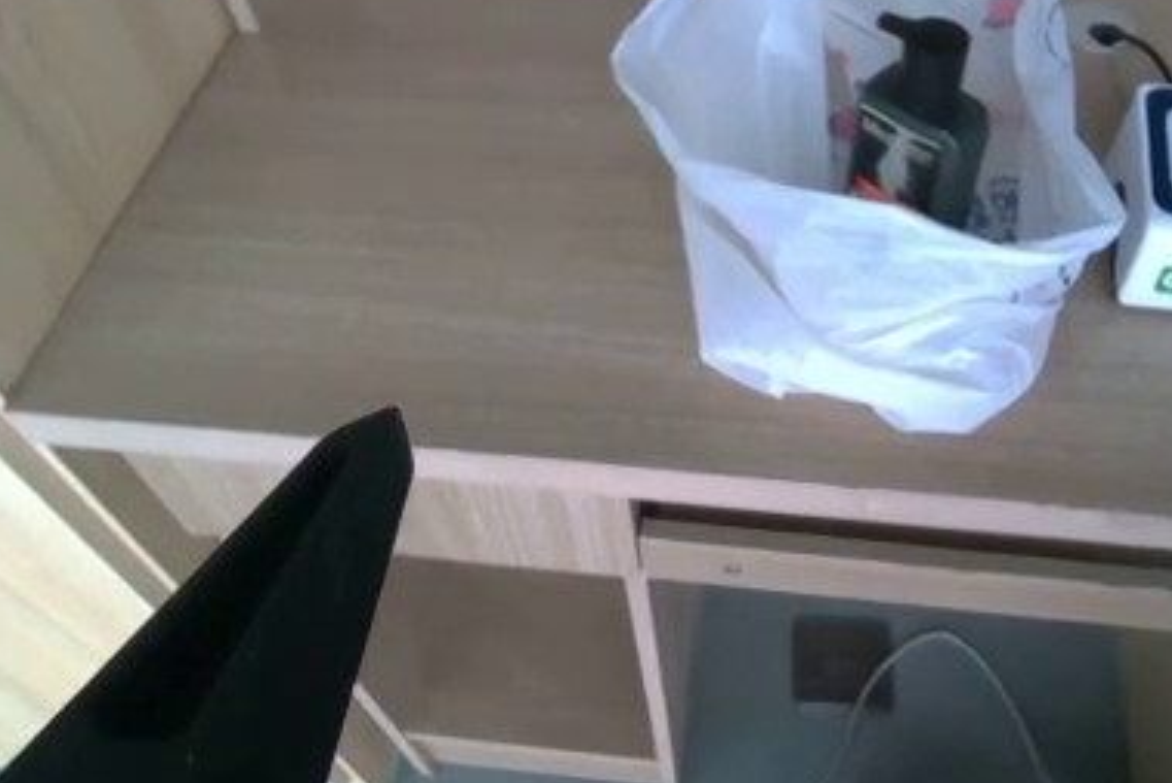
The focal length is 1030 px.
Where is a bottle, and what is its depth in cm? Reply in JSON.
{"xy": [923, 122], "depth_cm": 48.0}
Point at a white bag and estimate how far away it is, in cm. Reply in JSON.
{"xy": [873, 307], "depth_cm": 45.1}
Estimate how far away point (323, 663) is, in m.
0.10
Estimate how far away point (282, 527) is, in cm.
10.3
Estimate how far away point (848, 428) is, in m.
0.50
